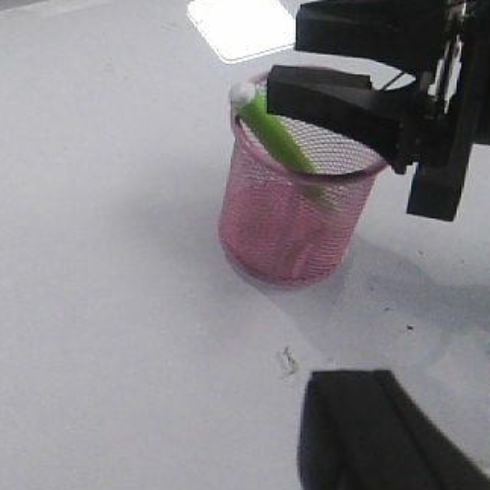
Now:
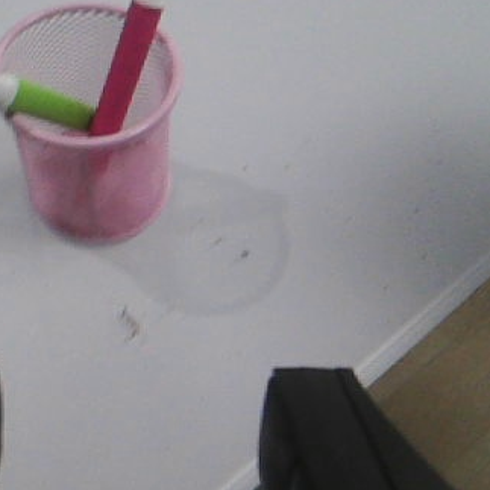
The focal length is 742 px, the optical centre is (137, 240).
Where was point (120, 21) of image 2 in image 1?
hidden
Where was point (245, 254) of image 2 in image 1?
[409, 328]
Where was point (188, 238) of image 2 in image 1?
[356, 301]
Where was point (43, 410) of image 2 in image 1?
[196, 413]
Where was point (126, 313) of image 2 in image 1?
[287, 353]
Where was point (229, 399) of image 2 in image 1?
hidden
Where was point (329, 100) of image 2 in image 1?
out of view
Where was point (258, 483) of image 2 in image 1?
out of view
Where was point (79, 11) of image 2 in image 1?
hidden
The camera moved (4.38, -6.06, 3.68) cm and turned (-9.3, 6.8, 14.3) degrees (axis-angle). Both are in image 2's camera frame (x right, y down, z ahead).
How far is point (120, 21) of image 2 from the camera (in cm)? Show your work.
In image 1: hidden, so can't triangulate
Estimated depth ≈ 35.9 cm
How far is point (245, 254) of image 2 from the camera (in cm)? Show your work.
In image 1: (409, 328)
Lens distortion: small
Corrected for the turn = (409, 328) rotated by (9.3, -6.8, -14.3) degrees = (312, 151)
Shift in y = 151 − 254 = -103 px
Pixels from centre = 151 − 240 = -89 px
Depth = (focal length × move down − pixels from centre × move ahead) ÷ shift = (742 × (-6.06) − (-89) × 3.68) ÷ (-103) = (-4496.52 − (-327.52)) ÷ (-103) = -4169 ÷ (-103) = 40.5 cm
